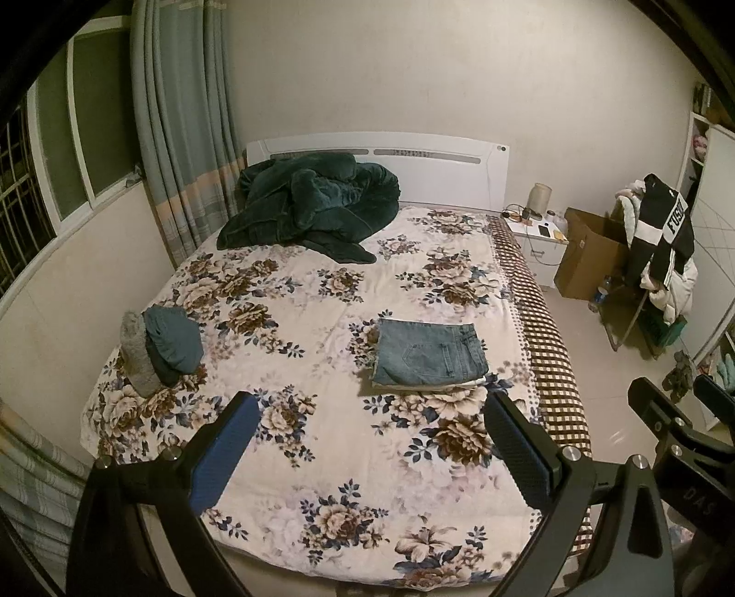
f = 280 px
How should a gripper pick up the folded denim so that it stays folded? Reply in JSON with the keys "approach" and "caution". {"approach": "Slide one finger under an edge of the stack, close gently on all the layers and lift slowly while keeping it level", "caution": "Avoid pinching only the top layer or catching the bedspread underneath"}
Check if the spot at pixel (320, 106) is closer to camera than the floral bedspread near (293, 294). Return a boolean. False
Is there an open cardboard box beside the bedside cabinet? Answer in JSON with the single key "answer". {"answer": "yes"}
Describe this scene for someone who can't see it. A bedroom is seen from above the foot of a large bed with a white headboard and a flowery spread, with dark gripper parts in the foreground. A dark green heap of fabric lies near the headboard, folded denim sits towards the middle, and a small grey and blue-green bundle is on the left. There is a curtained window on the left, and on the right are a white bedside cabinet, a cardboard box and a pile of clothes.
